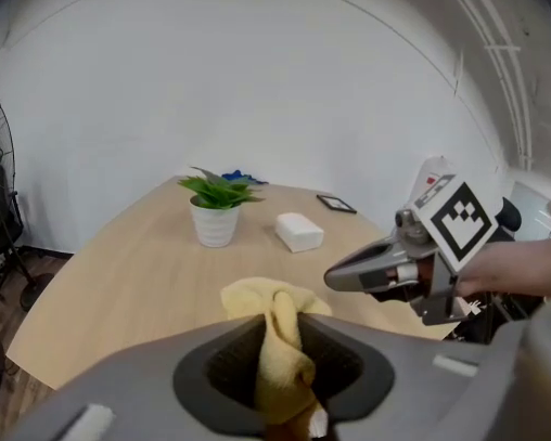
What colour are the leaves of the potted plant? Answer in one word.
Green
distance camera the cloth located at 274,313
I need it in inches. A rough figure will do.
roughly 4 inches
Could you estimate how far the spot at 388,132 is from the camera (inches)? A rough figure will do.
roughly 39 inches
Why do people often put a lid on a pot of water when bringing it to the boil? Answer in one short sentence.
The lid keeps heat in, so the water boils sooner.
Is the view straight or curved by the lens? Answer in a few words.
Curved, with wide-angle distortion.
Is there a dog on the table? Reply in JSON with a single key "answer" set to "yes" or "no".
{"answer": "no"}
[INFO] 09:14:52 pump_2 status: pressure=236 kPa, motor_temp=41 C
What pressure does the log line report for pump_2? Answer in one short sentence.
The log line reports a pressure of 236 kPa.
Estimate depth: the spot at 360,122. I need it in inches. A rough figure will do.
roughly 37 inches
